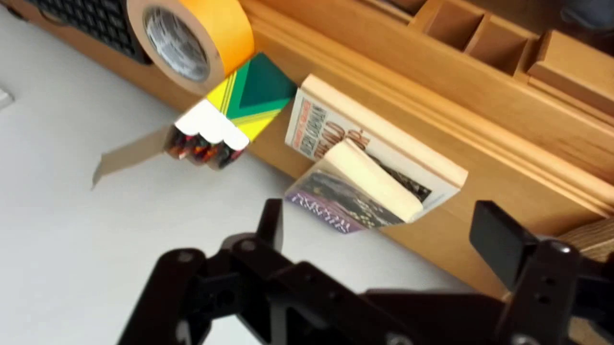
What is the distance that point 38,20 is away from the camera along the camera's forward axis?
1.960 feet

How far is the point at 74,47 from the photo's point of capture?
0.60m

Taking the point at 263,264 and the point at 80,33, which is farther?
the point at 80,33

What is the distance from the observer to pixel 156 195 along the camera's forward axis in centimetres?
50.6

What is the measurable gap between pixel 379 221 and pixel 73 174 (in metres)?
0.43

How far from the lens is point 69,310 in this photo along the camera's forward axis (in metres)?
0.41

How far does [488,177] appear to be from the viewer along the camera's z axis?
12.72 inches

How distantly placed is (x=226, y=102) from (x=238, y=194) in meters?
0.23

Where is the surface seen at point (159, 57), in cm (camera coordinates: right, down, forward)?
(-16.1, -12.5, 37.8)

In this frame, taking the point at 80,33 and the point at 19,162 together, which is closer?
the point at 19,162

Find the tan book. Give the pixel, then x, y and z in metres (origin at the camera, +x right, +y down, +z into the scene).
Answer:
(379, 143), at (0.065, -0.028, 0.330)

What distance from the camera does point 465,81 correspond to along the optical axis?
32.5 cm

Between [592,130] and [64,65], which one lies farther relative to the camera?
[64,65]

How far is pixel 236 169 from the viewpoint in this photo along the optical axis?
0.55 metres

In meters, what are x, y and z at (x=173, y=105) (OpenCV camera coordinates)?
(-0.221, -0.110, 0.570)

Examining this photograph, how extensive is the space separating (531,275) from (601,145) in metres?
0.29

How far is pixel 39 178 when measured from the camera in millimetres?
483

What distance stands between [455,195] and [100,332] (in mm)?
424
